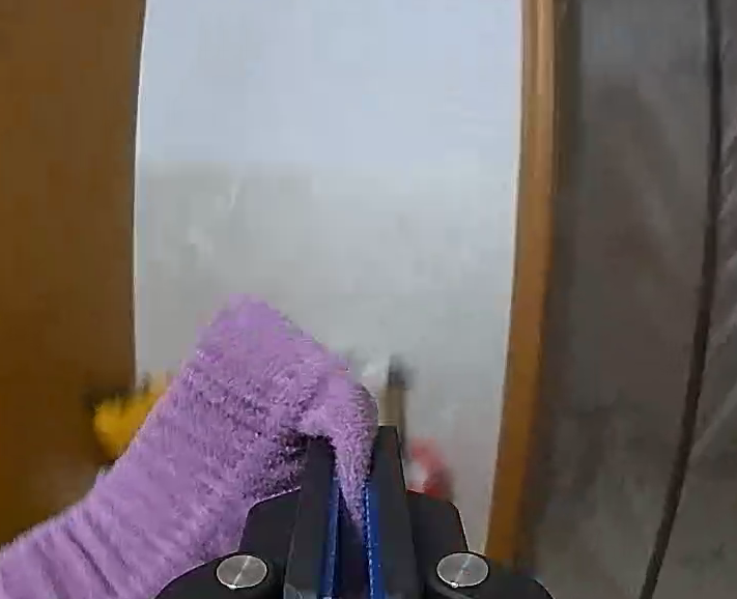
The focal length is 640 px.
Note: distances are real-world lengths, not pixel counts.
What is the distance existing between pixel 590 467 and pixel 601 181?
727mm

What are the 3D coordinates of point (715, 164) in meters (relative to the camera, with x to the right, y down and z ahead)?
(0.834, -0.317, 1.349)

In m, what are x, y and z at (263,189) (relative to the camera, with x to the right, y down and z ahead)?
(-0.239, -0.252, 1.435)

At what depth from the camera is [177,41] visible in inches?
57.41

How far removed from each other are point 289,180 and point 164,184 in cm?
35.4

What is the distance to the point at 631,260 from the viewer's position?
1.45 metres

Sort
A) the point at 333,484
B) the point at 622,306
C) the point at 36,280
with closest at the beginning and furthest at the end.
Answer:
the point at 333,484 < the point at 36,280 < the point at 622,306

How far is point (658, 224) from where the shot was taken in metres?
1.42

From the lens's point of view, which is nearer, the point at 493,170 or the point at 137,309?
the point at 493,170

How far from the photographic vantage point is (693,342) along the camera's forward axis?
142.9cm

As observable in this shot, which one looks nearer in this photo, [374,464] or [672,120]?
[374,464]

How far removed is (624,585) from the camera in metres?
1.57

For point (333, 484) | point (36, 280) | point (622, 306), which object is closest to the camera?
point (333, 484)

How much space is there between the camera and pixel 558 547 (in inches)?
63.35

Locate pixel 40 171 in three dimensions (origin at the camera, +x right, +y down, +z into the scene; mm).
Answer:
(-707, -271, 1232)

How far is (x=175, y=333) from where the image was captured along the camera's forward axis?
157.7 centimetres

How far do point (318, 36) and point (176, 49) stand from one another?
391mm

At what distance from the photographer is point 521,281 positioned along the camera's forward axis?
1.27 meters

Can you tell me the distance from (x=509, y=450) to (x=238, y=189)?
2.790ft

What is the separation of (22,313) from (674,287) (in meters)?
1.50

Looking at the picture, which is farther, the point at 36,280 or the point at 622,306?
the point at 622,306

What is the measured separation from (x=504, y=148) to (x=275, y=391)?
3.970ft

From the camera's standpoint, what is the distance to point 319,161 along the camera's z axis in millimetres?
1380
